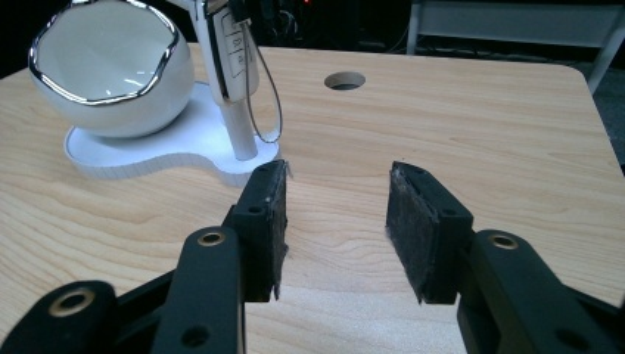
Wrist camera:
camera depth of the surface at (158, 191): 276 millimeters
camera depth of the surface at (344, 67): 416 millimeters
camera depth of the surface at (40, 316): 51 millimeters
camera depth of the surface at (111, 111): 264 millimeters
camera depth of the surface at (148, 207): 262 millimeters
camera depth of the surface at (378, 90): 362 millimeters
